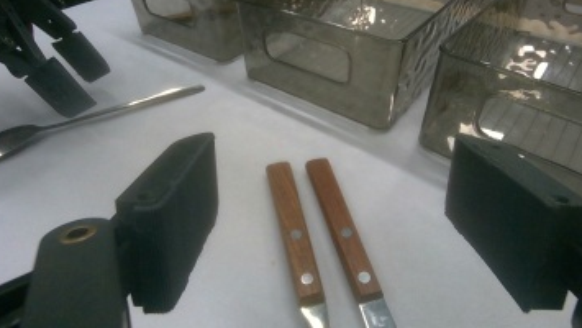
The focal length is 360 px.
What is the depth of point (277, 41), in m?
0.34
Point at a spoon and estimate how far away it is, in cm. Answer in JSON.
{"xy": [12, 140], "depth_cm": 27.1}
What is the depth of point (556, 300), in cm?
7.0
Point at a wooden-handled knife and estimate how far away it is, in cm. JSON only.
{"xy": [361, 276], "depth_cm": 17.6}
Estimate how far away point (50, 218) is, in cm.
22.2
